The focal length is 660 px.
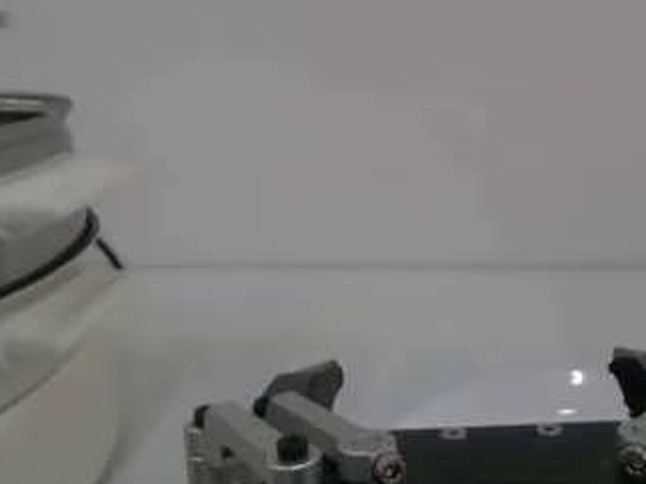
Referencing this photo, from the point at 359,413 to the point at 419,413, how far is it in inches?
1.89

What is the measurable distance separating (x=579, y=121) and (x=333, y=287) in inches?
11.66

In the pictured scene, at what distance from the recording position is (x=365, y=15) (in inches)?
24.40

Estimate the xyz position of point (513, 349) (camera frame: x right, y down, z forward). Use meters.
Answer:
(0.157, 0.089, 0.529)

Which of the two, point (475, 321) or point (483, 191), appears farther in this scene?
point (483, 191)

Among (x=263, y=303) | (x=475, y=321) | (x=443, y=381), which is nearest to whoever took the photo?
(x=443, y=381)

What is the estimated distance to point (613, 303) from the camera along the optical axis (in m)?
0.58

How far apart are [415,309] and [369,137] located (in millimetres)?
179

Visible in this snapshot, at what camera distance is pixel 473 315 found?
23.28 inches

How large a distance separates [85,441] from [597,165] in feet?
1.63

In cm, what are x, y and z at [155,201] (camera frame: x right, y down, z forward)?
(-17.4, -4.4, 74.2)

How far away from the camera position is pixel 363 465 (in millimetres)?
144

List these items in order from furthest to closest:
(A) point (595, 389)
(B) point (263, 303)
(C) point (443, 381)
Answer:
(B) point (263, 303), (C) point (443, 381), (A) point (595, 389)

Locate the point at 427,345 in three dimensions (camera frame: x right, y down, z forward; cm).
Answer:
(8.8, 8.6, 54.9)

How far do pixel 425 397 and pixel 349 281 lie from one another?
0.23 metres

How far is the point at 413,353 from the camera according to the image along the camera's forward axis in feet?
1.77

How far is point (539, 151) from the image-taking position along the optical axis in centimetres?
62.9

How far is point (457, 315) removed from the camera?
594 millimetres

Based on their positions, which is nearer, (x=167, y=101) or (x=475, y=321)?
(x=475, y=321)

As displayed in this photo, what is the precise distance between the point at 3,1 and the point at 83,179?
452mm

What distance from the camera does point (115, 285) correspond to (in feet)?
1.25

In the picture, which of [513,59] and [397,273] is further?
[397,273]

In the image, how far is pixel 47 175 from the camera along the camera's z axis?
0.33 metres
